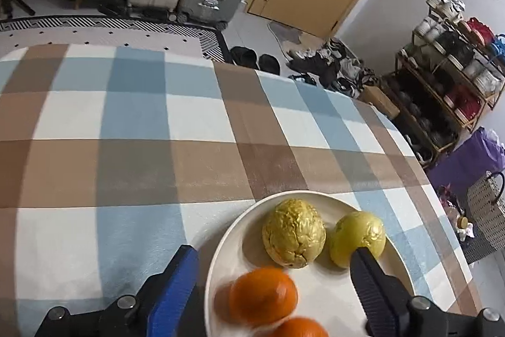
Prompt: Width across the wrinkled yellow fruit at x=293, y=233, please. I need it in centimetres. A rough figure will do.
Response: 4

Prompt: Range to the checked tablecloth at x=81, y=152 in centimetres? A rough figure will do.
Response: 17

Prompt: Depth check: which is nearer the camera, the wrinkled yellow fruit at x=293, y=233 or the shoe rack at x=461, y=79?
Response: wrinkled yellow fruit

